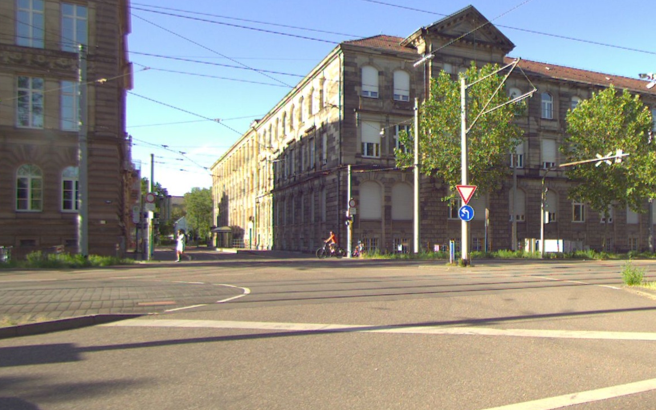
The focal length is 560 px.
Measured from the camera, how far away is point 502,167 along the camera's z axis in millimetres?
45884

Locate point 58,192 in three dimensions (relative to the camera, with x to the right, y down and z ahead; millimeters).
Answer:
(-15692, -687, 36309)

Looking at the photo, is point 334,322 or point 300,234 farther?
point 300,234

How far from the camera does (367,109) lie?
43.3 m

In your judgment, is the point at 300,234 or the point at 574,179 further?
the point at 300,234

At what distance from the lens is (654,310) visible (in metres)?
9.02

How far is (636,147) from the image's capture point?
39387 millimetres

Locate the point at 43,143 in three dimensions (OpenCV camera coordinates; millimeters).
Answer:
(-16224, -3370, 35878)

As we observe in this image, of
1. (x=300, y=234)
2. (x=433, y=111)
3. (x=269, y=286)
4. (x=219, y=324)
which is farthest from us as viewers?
(x=300, y=234)

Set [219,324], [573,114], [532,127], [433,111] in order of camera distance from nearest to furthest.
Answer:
[219,324] < [433,111] < [573,114] < [532,127]

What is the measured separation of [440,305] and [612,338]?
328 cm

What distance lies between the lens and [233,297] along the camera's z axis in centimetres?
1096

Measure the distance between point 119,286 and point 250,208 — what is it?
2536 inches

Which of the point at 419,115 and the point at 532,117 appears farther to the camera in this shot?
the point at 532,117

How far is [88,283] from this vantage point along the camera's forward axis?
1490cm

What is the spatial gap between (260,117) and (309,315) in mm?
63723

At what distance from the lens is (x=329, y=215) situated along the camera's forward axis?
44.8m

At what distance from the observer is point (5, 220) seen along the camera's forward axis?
35218mm

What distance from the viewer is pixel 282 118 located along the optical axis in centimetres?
6175

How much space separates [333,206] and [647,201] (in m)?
26.7

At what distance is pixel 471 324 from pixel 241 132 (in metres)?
76.1

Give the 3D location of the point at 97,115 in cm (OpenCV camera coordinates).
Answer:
(-1365, -516, 3686)

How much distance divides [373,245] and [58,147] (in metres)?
19.5
